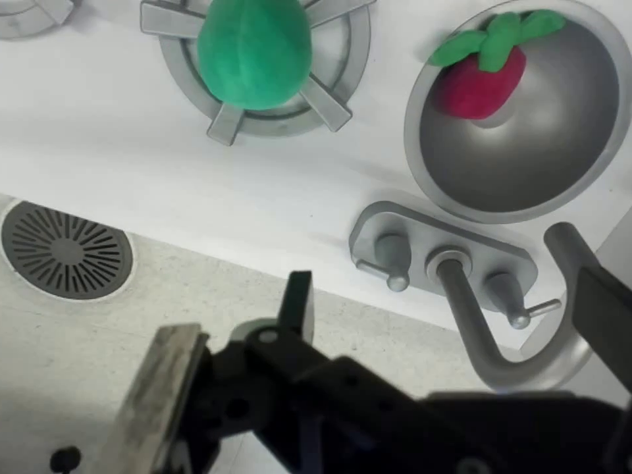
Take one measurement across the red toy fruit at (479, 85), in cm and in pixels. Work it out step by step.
Real size ≈ 5.9 cm
Edges: (438, 93), (520, 78)
Size in pixels = √((520 − 438)² + (93 − 78)²) = 83 px
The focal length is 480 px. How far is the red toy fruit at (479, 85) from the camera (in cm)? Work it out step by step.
Distance from the camera = focal length × real size / size in pixels = 480 × 5.9 / 83 = 34.1 cm
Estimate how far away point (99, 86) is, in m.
0.340
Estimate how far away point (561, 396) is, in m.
0.097
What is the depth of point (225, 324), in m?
1.001
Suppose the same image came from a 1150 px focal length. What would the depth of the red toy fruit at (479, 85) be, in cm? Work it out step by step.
Distance from the camera = focal length × real size / size in pixels = 1150 × 5.9 / 83 = 81.7 cm
